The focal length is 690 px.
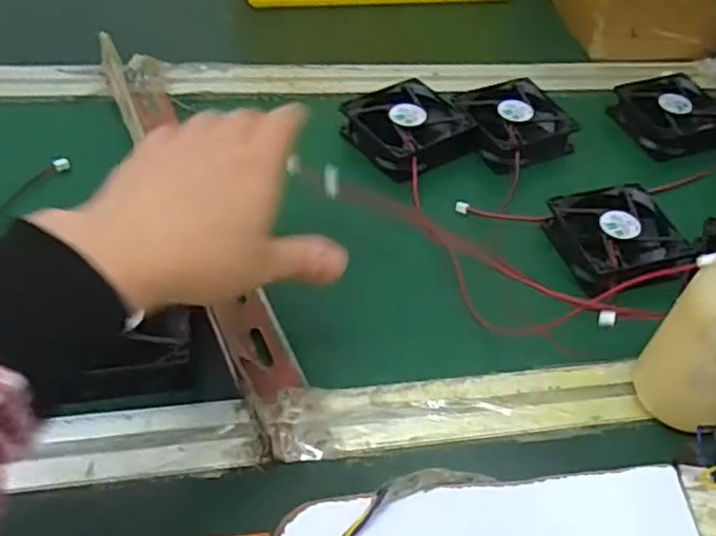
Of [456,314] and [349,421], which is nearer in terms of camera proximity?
[349,421]

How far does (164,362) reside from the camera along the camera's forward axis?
393 millimetres

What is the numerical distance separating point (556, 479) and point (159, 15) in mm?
752

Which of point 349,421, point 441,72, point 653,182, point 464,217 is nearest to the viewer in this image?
point 349,421

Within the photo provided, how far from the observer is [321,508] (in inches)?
13.09

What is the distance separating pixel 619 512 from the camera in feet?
1.089

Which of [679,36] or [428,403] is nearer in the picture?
[428,403]

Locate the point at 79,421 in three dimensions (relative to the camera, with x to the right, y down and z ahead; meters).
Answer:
(-0.148, 0.084, 0.387)

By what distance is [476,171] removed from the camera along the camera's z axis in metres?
0.554

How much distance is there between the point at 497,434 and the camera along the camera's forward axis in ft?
1.252

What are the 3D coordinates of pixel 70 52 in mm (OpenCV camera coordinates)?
(-308, -230, 834)

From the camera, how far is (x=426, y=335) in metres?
0.454

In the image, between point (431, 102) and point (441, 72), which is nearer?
point (431, 102)

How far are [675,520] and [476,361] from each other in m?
0.167

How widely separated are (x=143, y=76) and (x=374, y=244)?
10.97 inches

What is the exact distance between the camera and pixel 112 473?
0.370 m

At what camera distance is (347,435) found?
38.2 cm

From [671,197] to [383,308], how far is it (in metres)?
0.313

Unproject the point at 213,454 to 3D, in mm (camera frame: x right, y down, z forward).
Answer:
(-76, 101, 375)

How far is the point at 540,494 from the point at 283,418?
0.473 ft

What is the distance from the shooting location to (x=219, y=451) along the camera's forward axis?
376 millimetres

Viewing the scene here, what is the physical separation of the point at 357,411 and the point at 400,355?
0.071 metres

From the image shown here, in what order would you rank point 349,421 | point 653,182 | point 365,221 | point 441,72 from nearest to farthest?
point 349,421 → point 365,221 → point 653,182 → point 441,72
